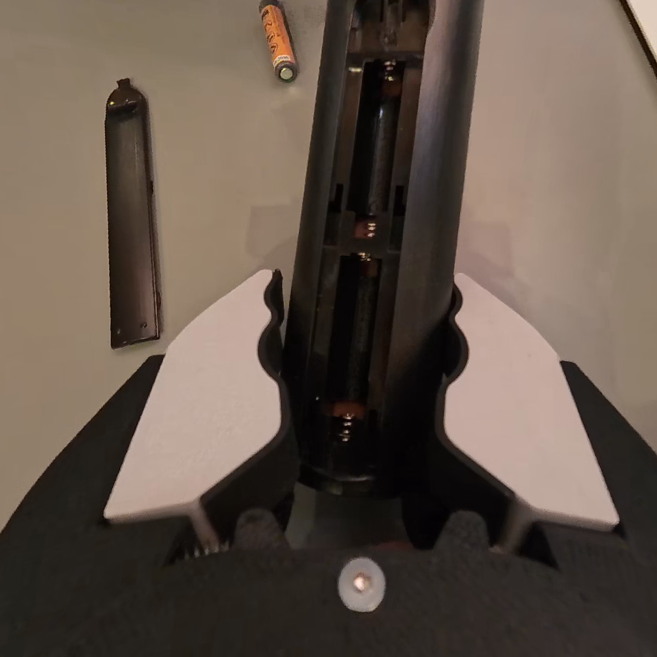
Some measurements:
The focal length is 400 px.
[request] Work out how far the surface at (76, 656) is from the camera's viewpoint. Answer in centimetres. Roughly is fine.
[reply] 5 cm
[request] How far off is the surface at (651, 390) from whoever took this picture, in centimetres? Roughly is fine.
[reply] 13 cm
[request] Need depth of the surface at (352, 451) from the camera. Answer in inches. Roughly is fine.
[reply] 4 in
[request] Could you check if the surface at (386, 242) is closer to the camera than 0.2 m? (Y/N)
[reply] Y
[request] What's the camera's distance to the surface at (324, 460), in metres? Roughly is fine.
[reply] 0.10 m
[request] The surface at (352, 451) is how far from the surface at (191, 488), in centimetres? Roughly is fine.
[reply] 5 cm
